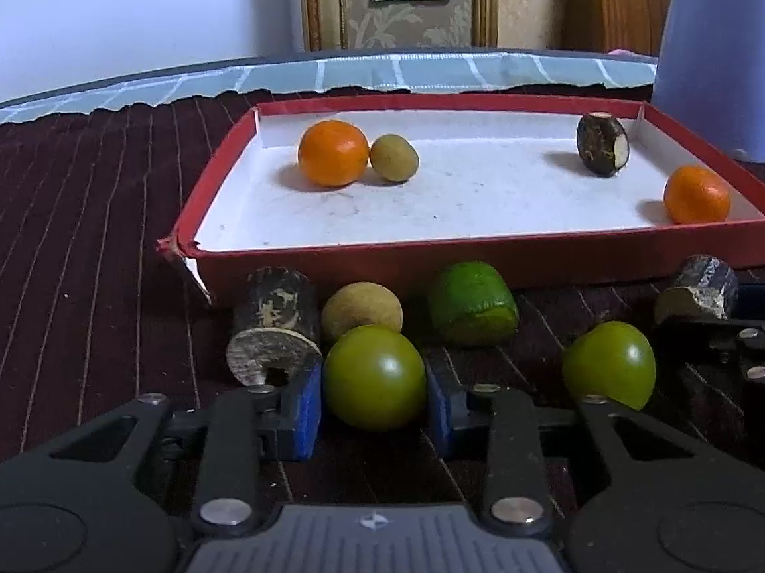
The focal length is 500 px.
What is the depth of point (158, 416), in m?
0.086
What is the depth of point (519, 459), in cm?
7.4
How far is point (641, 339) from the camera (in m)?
0.153
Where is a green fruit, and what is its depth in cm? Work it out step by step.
Pixel: (371, 372)
Endpoints: (374, 325), (374, 430)
Apparent size = 430 - 325 = 105 px
Actual size ≈ 3.1 cm
Distance = focal length · actual size / apparent size = 500 · 3.1 / 105 = 14.8 cm
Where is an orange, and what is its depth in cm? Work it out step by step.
Pixel: (335, 150)
Endpoints: (300, 143), (366, 165)
Apparent size = √((366 - 300)² + (165 - 143)²) = 70 px
Actual size ≈ 4.1 cm
Distance = focal length · actual size / apparent size = 500 · 4.1 / 70 = 29.3 cm
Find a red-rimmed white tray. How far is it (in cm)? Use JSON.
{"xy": [501, 190], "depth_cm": 29.4}
